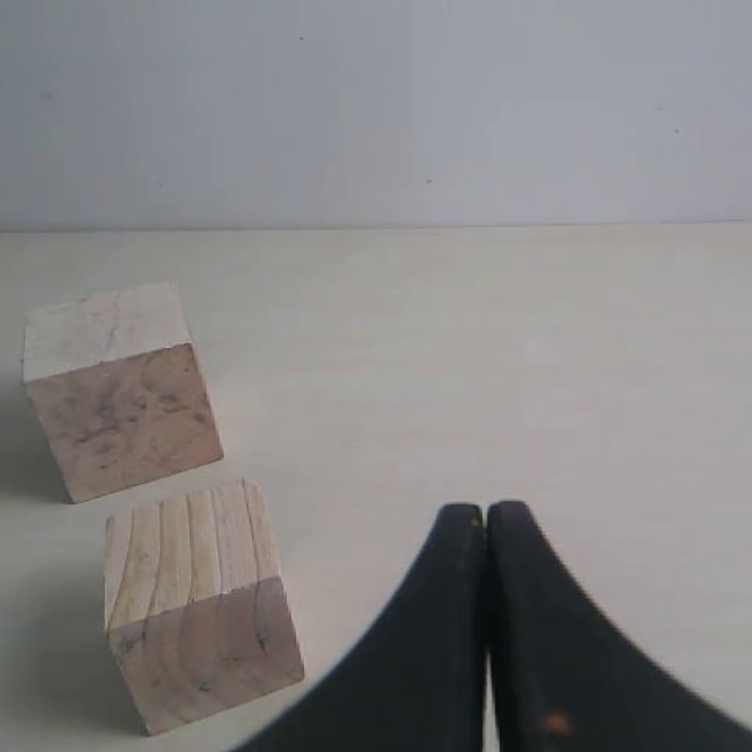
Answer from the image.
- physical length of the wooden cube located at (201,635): 0.083 m.
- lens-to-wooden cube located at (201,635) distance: 0.280 m.
